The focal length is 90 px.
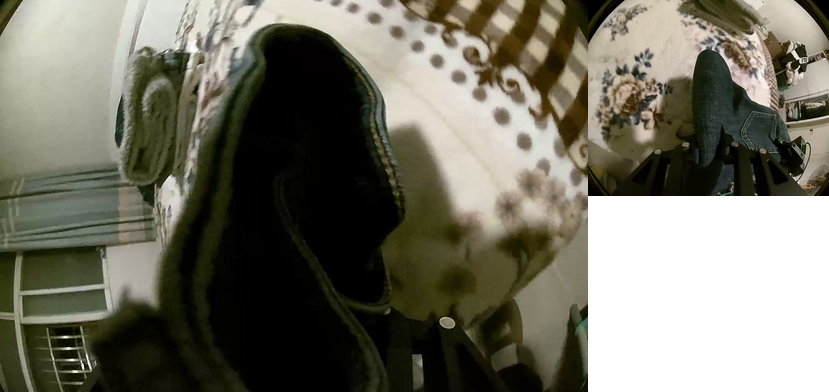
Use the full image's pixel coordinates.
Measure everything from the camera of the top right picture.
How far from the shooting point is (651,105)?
191 millimetres

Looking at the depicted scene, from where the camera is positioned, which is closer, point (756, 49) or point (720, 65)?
point (720, 65)

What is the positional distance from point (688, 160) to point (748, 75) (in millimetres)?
350

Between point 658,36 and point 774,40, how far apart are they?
196.4 cm

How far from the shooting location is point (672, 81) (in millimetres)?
216

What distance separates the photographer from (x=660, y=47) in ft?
0.622

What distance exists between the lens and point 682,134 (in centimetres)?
21.5

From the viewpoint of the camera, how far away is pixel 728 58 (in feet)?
0.953

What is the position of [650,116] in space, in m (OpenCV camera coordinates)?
(-0.138, 0.033, 0.185)

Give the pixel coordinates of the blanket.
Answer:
(633,45)

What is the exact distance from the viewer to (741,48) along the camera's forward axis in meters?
0.346

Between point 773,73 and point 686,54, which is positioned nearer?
point 686,54

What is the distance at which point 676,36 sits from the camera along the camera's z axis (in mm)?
210

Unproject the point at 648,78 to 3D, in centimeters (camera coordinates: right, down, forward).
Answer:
(-15.1, -5.7, 18.8)

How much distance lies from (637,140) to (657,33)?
0.290 metres

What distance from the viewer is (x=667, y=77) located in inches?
8.29

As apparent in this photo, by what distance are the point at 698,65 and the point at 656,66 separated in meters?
0.132

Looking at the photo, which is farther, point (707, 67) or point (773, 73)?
point (773, 73)
